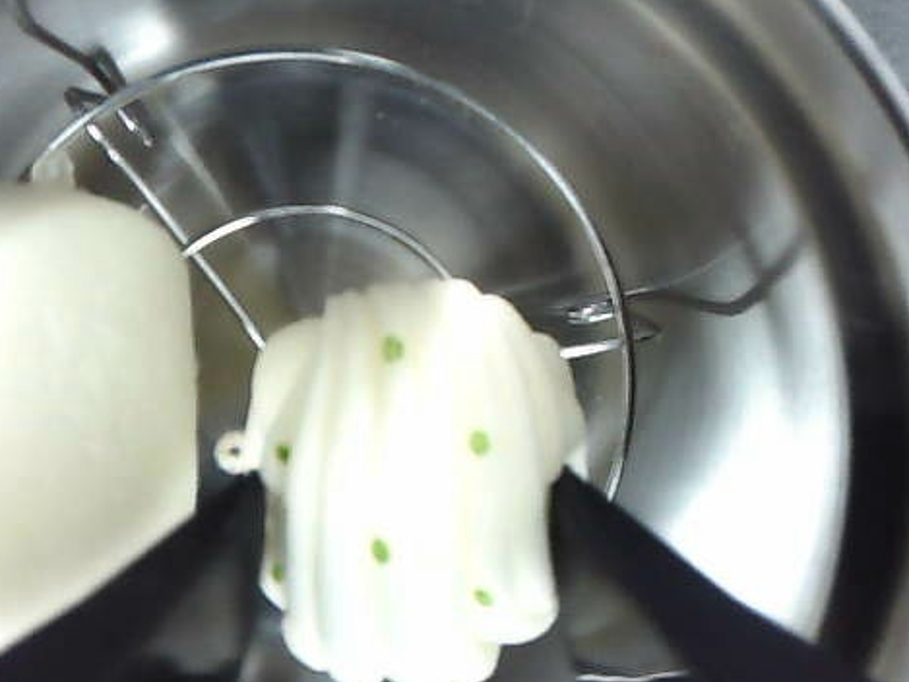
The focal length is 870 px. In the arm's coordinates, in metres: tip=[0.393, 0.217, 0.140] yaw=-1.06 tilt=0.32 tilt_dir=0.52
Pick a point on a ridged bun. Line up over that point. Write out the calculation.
Ridged bun: pixel (421, 485)
Going straight down, the gripper lands at: (412, 497)
Error right in the image ≈ 0.001 m
Error up in the image ≈ 0.005 m
Image right, in the arm's axes = (cos(yaw), sin(yaw)) = (cos(-1.06), sin(-1.06)) = (0.489, -0.872)
Image up, in the arm's axes = (-sin(yaw), cos(yaw)) = (0.872, 0.489)
Move = error right × image right + error up × image up = 0.001 × (0.489, -0.872) + 0.005 × (0.872, 0.489) = (0.005, 0.002) m
Target = tip + move = (0.393, 0.217) + (0.005, 0.002) = (0.398, 0.219) m
Distance to move = √(0.005² + 0.002²) = 0.005 m
Lined up before moving (within 0.02 m)? 0.005 < 0.02, so yes
